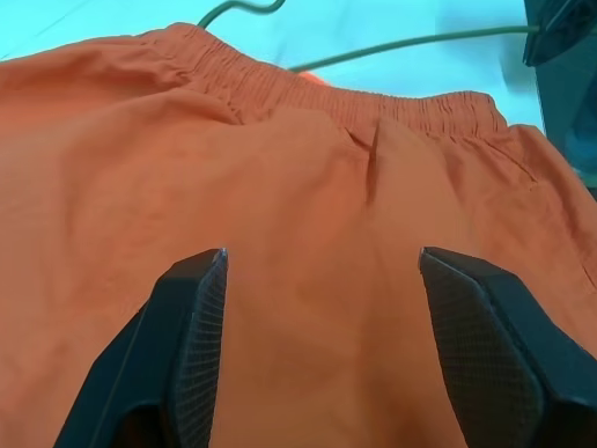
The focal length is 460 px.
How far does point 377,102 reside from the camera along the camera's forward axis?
0.248 metres

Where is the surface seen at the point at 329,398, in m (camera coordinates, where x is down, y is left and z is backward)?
(0.050, -0.009, -0.129)

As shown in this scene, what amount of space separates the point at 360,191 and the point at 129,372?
0.152 metres

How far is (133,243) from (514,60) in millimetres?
293

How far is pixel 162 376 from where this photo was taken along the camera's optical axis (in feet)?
0.203

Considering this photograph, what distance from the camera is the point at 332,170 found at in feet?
0.679

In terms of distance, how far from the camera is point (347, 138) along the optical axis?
0.759 feet

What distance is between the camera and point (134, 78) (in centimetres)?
24.7

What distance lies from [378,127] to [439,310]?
146 mm

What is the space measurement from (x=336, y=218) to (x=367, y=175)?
0.034 meters

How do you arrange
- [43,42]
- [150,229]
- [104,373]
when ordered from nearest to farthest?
1. [104,373]
2. [150,229]
3. [43,42]

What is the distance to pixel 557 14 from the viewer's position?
0.880ft

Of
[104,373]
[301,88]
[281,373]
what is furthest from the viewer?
[301,88]

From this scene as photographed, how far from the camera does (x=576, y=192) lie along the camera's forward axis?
19.8 cm

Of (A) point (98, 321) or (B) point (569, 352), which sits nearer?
(B) point (569, 352)

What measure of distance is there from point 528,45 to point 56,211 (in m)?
0.284

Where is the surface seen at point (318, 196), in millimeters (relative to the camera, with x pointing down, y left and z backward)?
(-12, -8, -192)

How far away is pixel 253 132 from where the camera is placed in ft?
0.720

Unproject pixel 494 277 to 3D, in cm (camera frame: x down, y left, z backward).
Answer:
(0.9, -3.4, -7.8)

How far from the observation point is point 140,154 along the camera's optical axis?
0.203 m

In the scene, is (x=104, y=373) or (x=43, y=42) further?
(x=43, y=42)

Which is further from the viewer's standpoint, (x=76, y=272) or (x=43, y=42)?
(x=43, y=42)

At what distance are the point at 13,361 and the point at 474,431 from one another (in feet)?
0.448
